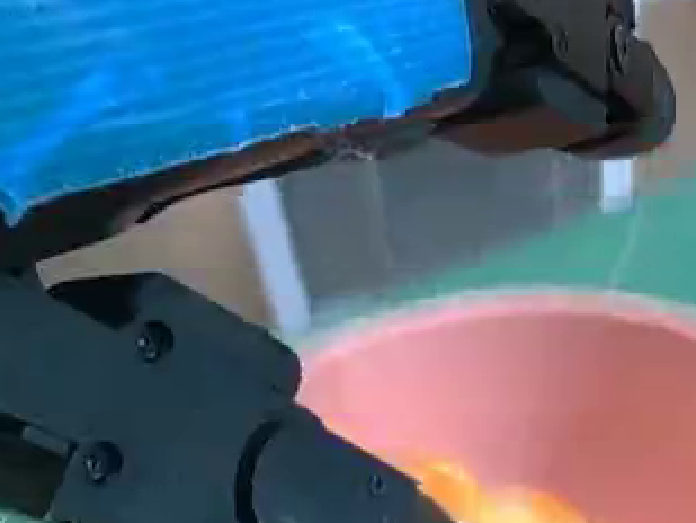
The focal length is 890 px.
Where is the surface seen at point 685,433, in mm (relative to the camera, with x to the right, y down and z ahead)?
(98, 50, 243)

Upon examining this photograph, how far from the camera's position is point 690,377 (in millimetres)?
239

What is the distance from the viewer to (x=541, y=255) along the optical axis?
1.502 ft

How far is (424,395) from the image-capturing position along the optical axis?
264mm

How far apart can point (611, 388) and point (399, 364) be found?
0.064m

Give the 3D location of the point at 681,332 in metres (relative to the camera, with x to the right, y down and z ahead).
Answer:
(0.094, 0.020, 0.238)

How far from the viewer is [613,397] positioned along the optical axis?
25.5cm

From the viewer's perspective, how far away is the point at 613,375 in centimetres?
25.4

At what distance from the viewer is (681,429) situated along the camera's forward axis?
0.243 metres

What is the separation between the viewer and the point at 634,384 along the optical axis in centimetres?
25.1

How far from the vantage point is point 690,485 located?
242mm

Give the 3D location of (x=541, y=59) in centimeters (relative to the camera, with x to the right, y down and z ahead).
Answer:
(2.4, -2.5, 11.0)

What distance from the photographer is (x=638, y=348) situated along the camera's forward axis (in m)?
0.248
